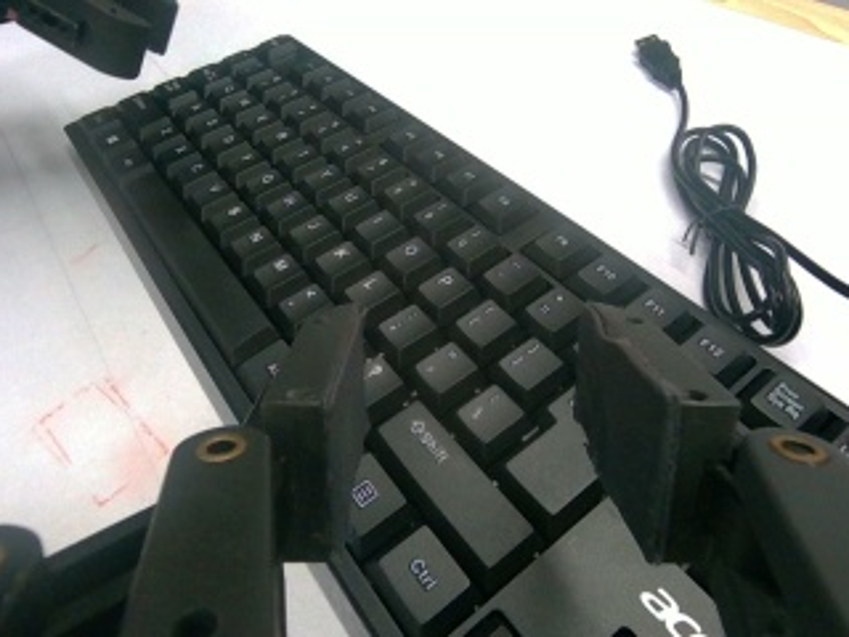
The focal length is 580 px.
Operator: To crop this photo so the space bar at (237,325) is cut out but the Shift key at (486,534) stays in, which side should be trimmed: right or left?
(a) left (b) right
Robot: a
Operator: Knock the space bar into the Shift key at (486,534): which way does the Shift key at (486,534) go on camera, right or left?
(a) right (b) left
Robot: a
